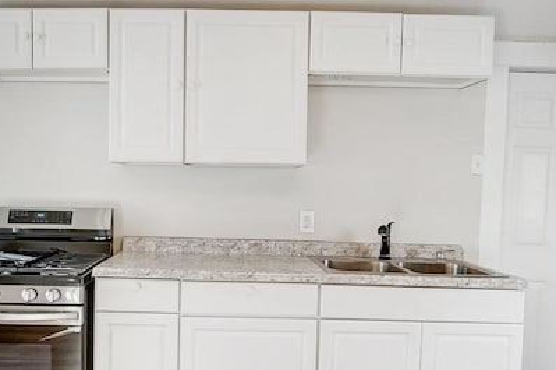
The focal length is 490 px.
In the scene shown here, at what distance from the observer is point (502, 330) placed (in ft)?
7.37

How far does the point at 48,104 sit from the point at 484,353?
2.53 m

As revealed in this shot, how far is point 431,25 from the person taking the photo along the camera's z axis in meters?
2.50

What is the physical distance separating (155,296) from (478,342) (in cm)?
144

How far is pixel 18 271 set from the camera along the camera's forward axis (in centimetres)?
199

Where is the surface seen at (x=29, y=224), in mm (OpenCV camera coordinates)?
(-1369, 214, 2572)

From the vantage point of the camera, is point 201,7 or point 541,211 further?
point 541,211

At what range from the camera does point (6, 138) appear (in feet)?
8.66

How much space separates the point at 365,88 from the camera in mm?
2828

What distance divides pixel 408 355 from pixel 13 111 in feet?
7.90

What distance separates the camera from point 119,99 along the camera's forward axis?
2.35 meters

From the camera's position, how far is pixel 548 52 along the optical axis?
2.91 meters

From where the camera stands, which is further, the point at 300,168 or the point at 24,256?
the point at 300,168

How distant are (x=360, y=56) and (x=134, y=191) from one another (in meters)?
1.39

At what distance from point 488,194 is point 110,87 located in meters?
2.12

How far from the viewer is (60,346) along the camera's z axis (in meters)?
1.99

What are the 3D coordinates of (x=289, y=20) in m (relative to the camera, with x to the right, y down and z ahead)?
(0.04, -0.79, 2.43)

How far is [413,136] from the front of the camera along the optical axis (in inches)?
113

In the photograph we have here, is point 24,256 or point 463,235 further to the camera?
point 463,235

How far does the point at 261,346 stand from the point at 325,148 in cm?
118

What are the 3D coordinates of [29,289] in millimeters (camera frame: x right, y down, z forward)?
(-1051, 442, 1963)
